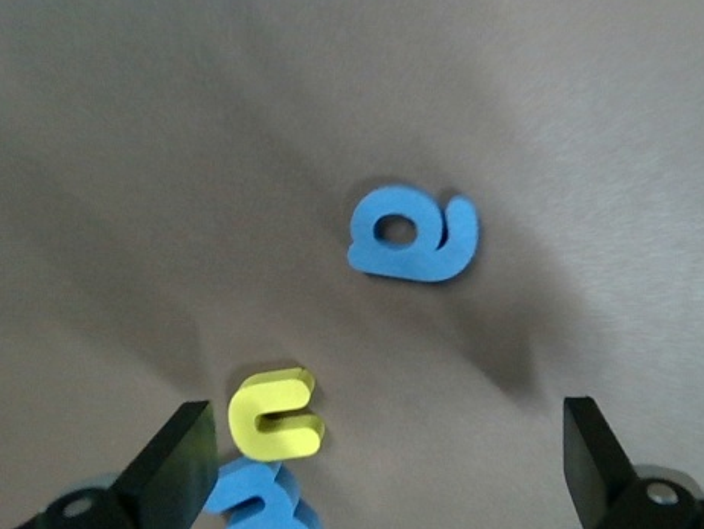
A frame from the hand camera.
Prompt: depth of the blue letter near 413,235
Use centimeters. A rough figure will do.
Response: about 16 cm

Prompt: Hey, is the hand aimed at the blue letter near 413,235 to within about 2 cm?
Response: nope

